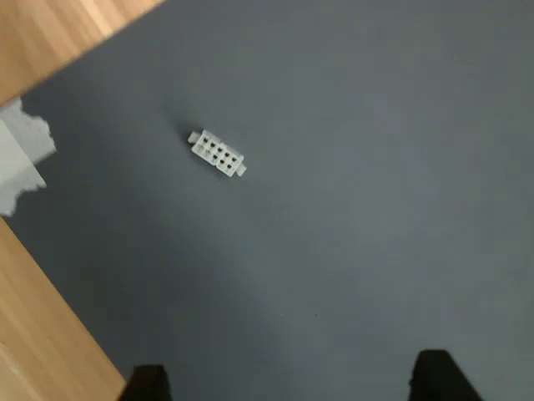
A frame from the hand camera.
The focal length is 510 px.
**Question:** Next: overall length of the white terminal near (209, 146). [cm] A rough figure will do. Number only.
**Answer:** 3

